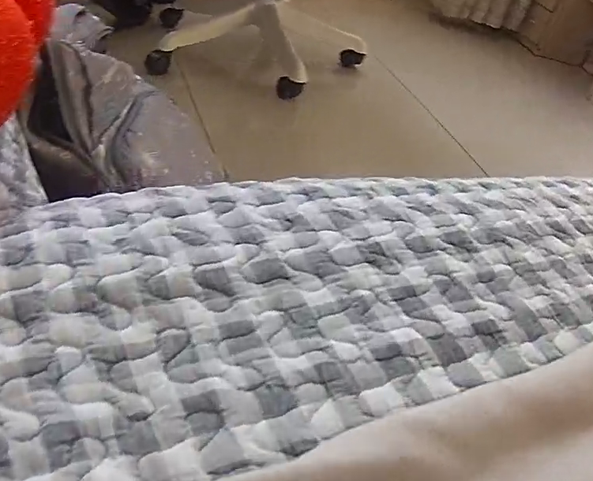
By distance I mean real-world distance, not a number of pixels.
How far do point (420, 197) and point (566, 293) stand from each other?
0.390ft

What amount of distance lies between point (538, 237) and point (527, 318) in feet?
0.290

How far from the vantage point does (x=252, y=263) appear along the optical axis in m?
0.309

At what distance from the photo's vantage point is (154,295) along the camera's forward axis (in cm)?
27.6

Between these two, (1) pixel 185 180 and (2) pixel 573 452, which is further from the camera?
(1) pixel 185 180

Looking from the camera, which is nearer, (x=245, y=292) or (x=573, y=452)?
(x=573, y=452)

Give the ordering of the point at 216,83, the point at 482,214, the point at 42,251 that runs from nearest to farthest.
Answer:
the point at 42,251, the point at 482,214, the point at 216,83

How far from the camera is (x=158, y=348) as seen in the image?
0.832ft

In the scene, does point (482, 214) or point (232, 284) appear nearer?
point (232, 284)

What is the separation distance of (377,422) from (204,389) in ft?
0.246

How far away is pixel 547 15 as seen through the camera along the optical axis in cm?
212.2

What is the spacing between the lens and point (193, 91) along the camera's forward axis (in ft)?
4.268

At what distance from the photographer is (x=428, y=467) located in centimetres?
21.7

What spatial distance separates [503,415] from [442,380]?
0.119 feet

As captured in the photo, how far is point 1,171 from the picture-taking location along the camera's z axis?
1.389ft

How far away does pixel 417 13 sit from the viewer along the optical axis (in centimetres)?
219.3

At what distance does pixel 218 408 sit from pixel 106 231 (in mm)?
128

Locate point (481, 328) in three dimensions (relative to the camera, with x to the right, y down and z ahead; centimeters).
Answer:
(9.8, 4.6, 30.2)

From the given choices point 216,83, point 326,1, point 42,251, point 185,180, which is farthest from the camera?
point 326,1

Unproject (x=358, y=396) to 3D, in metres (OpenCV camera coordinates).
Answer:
(0.027, 0.069, 0.253)

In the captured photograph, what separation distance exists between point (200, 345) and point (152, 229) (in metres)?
0.088

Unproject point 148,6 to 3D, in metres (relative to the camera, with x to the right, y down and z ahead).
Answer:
(-0.426, -0.665, 1.535)

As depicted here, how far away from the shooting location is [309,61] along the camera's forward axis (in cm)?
155.3
